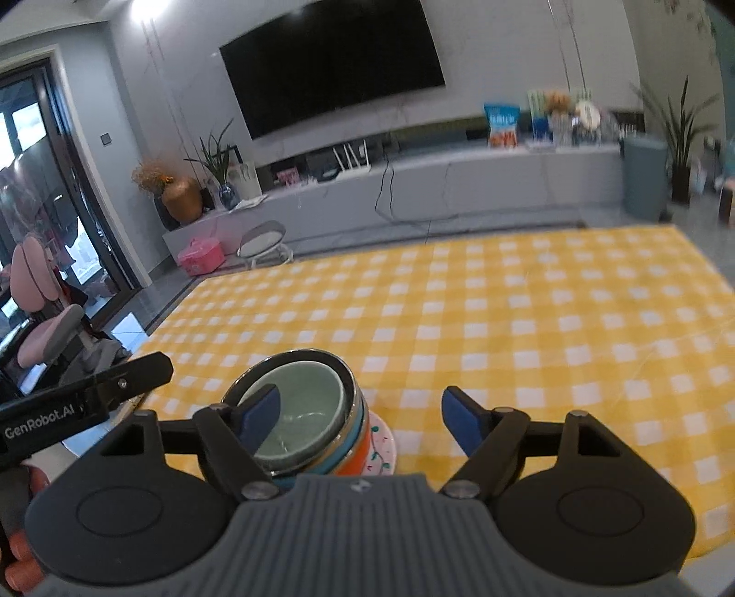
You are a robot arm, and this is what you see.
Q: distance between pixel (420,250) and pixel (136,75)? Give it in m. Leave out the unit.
2.71

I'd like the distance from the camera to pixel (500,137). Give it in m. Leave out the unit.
1.56

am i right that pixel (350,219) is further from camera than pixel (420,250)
Yes.

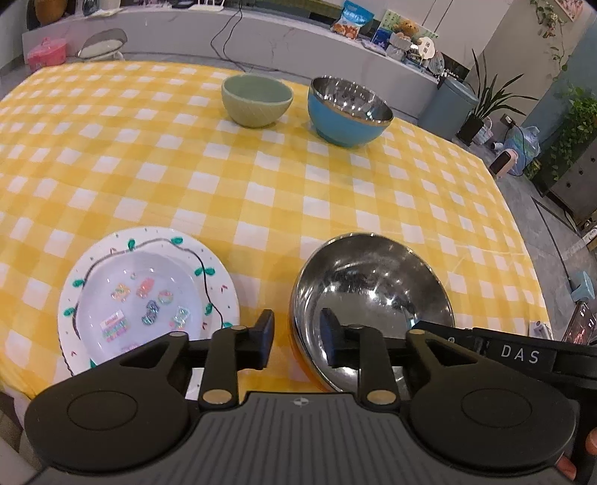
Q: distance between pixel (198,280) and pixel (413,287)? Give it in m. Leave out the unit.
0.17

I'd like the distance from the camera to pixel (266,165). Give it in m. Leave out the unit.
0.32

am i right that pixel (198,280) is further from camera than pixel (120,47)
No.

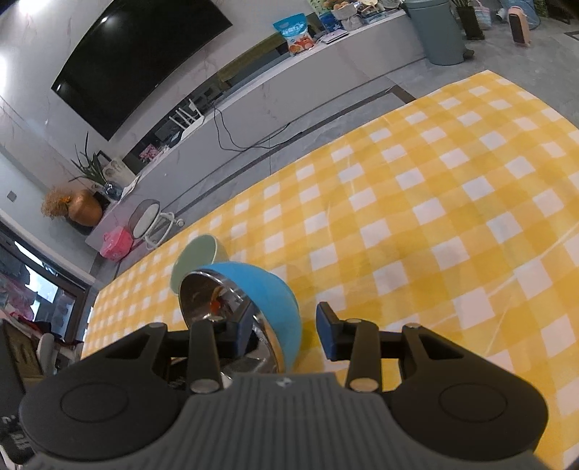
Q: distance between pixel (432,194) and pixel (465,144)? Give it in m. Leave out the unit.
0.09

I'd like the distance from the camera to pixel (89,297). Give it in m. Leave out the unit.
2.14

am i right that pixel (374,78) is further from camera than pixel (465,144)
Yes.

